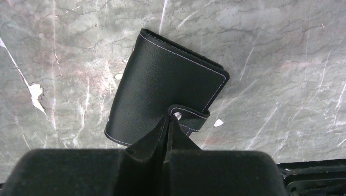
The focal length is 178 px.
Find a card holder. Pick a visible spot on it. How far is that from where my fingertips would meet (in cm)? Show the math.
Where the fingertips would meet: at (169, 119), depth ≈ 14.9 cm
Card holder: at (163, 85), depth ≈ 14.0 cm
Forward = object depth − fingertip depth = 14.0 − 14.9 = -0.9 cm
Right of the fingertips ≈ -0.4 cm
Down from the fingertips ≈ -2.8 cm
Distance = √(forward² + right² + down²) = √((-0.9)² + (-0.4)² + (-2.8)²) = 3.0 cm
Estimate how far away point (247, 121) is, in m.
0.181
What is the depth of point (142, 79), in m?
0.138
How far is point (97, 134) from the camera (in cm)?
18.8
